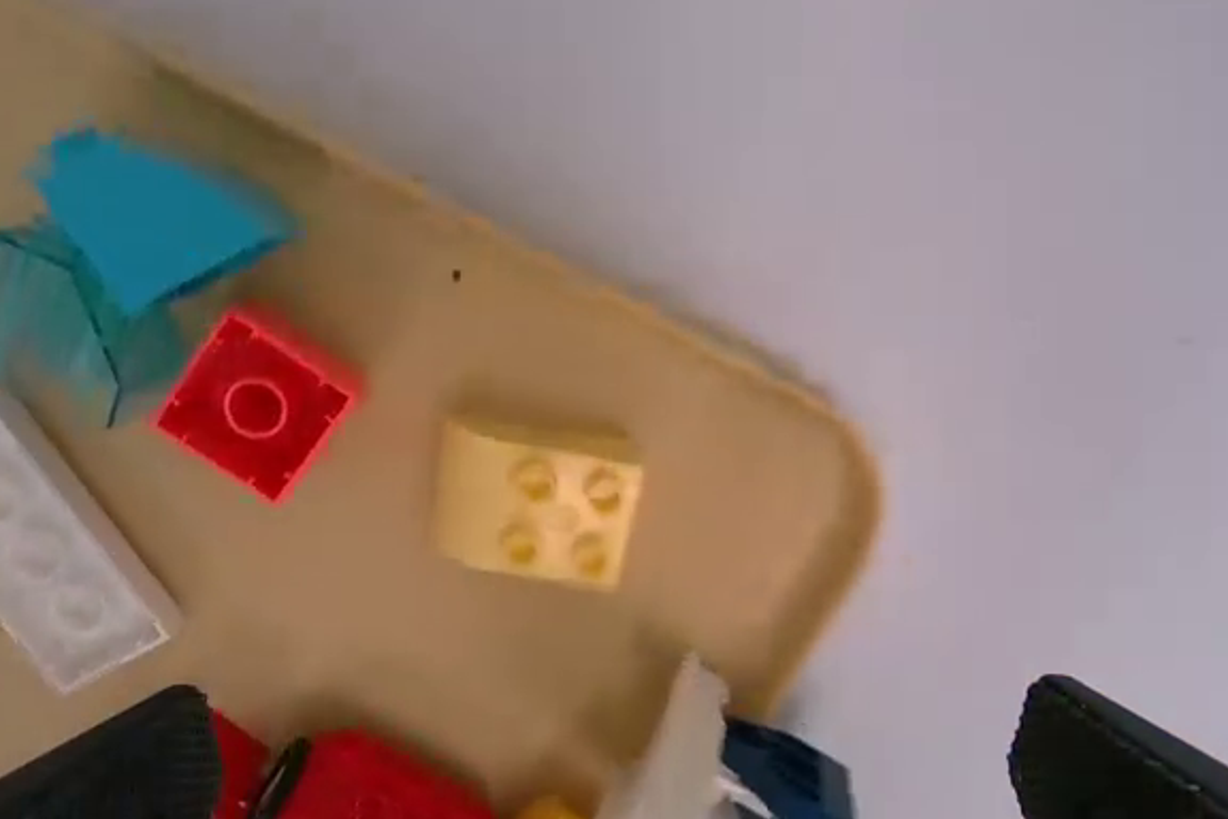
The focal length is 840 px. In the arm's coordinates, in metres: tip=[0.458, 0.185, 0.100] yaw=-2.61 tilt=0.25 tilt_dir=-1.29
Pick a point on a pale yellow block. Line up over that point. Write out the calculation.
Pale yellow block: at (538, 506)
Going straight down, the gripper lands at: (588, 479)
Error right in the picture: about -0.012 m
Error up in the picture: about -0.006 m
Picture right, in the arm's axes = (cos(yaw), sin(yaw)) = (cos(-2.61), sin(-2.61)) = (-0.862, -0.507)
Picture up, in the arm's axes = (-sin(yaw), cos(yaw)) = (0.507, -0.862)
Move = error right * picture right + error up * picture up = -0.012 * (-0.862, -0.507) + (-0.006) * (0.507, -0.862) = (0.007, 0.011) m
Goal = tip + move = (0.458, 0.185) + (0.007, 0.011) = (0.465, 0.196) m
Length of the move = sqrt(0.007^2 + 0.011^2) = 0.013 m
Lined up before moving (within 0.02 m)? 0.013 < 0.02, so yes
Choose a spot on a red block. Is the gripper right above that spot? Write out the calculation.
Red block: at (261, 404)
Going straight down, the gripper lands at: (588, 479)
Error right in the picture: about -0.073 m
Error up in the picture: about 0.021 m
Picture right, in the arm's axes = (cos(yaw), sin(yaw)) = (cos(-2.61), sin(-2.61)) = (-0.862, -0.507)
Picture up, in the arm's axes = (-sin(yaw), cos(yaw)) = (0.507, -0.862)
Move = error right * picture right + error up * picture up = -0.073 * (-0.862, -0.507) + 0.021 * (0.507, -0.862) = (0.074, 0.019) m
Goal = tip + move = (0.458, 0.185) + (0.074, 0.019) = (0.532, 0.204) m
Length of the move = sqrt(0.074^2 + 0.019^2) = 0.076 m
Lined up (within 0.02 m)? 0.076 >= 0.02, so no
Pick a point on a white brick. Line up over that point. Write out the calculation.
White brick: at (33, 525)
Going straight down, the gripper lands at: (588, 479)
Error right in the picture: about -0.132 m
Error up in the picture: about -0.010 m
Picture right, in the arm's axes = (cos(yaw), sin(yaw)) = (cos(-2.61), sin(-2.61)) = (-0.862, -0.507)
Picture up, in the arm's axes = (-sin(yaw), cos(yaw)) = (0.507, -0.862)
Move = error right * picture right + error up * picture up = -0.132 * (-0.862, -0.507) + (-0.010) * (0.507, -0.862) = (0.109, 0.076) m
Goal = tip + move = (0.458, 0.185) + (0.109, 0.076) = (0.567, 0.261) m
Length of the move = sqrt(0.109^2 + 0.076^2) = 0.133 m
Lined up before moving (within 0.02 m)? 0.133 >= 0.02, so no
